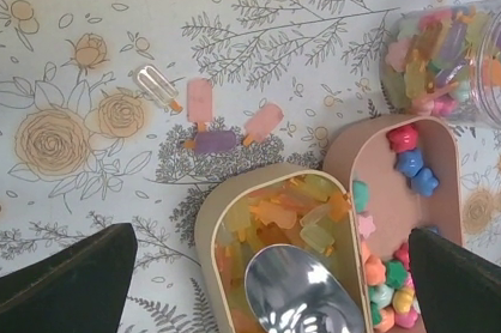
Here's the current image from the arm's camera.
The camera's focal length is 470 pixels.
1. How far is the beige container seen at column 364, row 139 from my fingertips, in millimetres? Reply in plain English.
Straight-line range from the fingertips to the beige container seen at column 364, row 139: 183 millimetres.
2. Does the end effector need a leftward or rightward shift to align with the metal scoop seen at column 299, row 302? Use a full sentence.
Horizontally, the metal scoop seen at column 299, row 302 is offset from the gripper to the right.
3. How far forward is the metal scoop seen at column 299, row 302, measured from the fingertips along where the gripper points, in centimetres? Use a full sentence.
Only counting the approach direction, the metal scoop seen at column 299, row 302 is forward of the fingertip plane by 5.1 centimetres.
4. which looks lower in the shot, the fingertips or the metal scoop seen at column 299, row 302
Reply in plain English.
In the shot, the metal scoop seen at column 299, row 302 appears lower than the fingertips.
